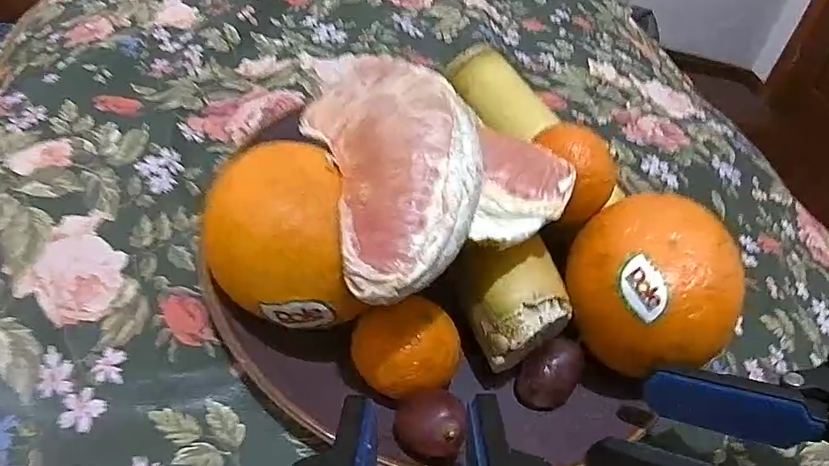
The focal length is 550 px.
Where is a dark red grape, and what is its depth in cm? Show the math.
Position in the image: (551, 369)
Opposite edges: (526, 406), (573, 340)
Size in pixels = sqrt((573 - 526)**2 + (406 - 340)**2) = 81 px
Actual size ~ 2.7 cm
Distance from the camera = focal length * actual size / size in pixels = 550 * 2.7 / 81 = 18.3 cm
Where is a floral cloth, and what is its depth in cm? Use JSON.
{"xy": [1, 381], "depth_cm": 12.9}
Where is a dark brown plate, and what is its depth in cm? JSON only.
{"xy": [305, 373], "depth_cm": 16.1}
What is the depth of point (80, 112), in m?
0.225
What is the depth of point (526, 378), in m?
0.180
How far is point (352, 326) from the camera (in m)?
0.180
